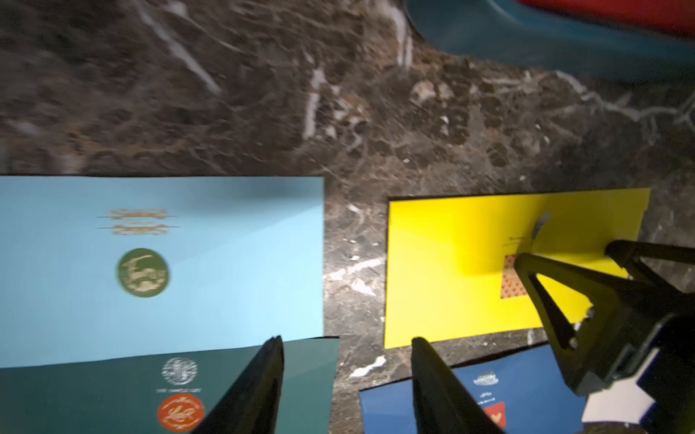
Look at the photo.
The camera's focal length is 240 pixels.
**Question:** If the gripper's fingertips are the origin and the axes are the camera's (x forward, y left, z up), what are the yellow envelope's coordinates in metres?
**Answer:** (0.083, -0.081, 0.031)

**Question:** Using the camera's axis convention (x forward, y left, z up), give the vector in metres that goes from the gripper's fingertips to the round green sticker.
**Answer:** (0.057, 0.124, 0.016)

